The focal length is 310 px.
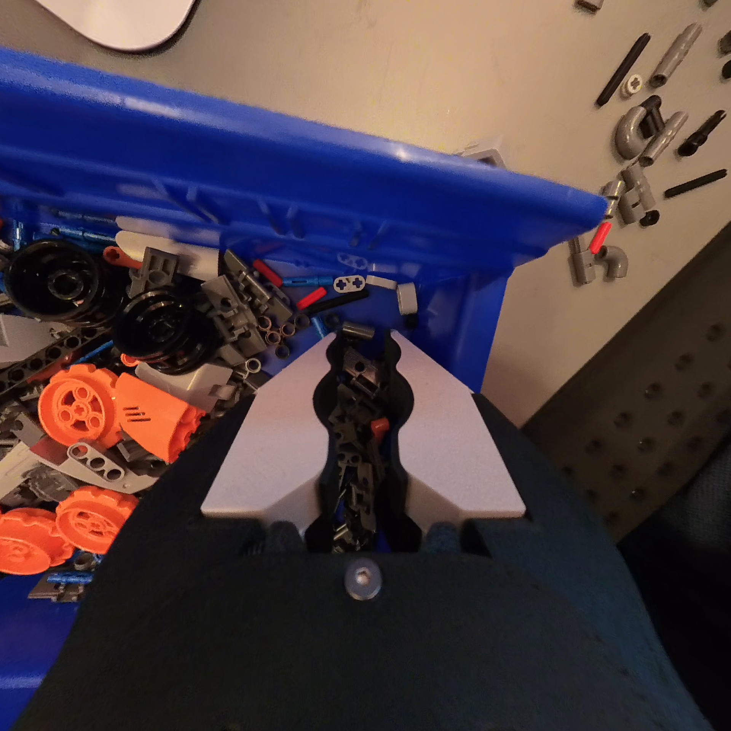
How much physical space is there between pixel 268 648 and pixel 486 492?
48 mm

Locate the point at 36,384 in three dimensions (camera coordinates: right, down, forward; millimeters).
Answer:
(-144, 8, 134)

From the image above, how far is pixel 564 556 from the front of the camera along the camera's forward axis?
0.182 ft

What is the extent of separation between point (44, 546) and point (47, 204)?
15.2 centimetres

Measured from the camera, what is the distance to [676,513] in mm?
185

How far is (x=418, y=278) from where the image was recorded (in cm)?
13.9

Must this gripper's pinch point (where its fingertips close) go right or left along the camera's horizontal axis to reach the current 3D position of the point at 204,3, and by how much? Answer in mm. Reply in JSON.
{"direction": "left", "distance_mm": 65}

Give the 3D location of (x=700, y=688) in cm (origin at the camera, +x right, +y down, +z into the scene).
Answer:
(16.5, 15.9, 15.1)

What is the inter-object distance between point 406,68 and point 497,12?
4.7cm

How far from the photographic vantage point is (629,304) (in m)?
0.176

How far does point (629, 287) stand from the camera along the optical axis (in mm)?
173

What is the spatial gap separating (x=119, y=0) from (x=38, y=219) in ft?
0.293

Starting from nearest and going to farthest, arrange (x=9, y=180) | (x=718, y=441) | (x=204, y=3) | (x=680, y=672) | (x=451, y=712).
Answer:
(x=451, y=712)
(x=9, y=180)
(x=204, y=3)
(x=680, y=672)
(x=718, y=441)

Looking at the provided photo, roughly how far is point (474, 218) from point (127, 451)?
15.1 cm

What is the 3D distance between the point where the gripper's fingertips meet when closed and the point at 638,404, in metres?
0.156

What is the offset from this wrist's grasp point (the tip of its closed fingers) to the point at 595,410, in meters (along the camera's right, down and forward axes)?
(0.128, 0.040, 0.019)

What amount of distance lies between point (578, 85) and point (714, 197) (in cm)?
10.0

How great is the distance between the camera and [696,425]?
175 mm

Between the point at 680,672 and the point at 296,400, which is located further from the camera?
the point at 680,672

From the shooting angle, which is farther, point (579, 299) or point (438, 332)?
point (579, 299)

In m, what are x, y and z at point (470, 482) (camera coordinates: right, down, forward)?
(0.023, 0.026, 0.068)

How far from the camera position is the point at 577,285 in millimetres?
170

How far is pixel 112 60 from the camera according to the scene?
0.406ft

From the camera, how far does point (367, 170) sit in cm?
5.4

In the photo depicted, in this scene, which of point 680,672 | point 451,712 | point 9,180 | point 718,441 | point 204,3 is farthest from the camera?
point 718,441

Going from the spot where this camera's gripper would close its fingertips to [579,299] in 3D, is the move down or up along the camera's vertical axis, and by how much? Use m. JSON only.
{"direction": "up", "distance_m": 0.022}
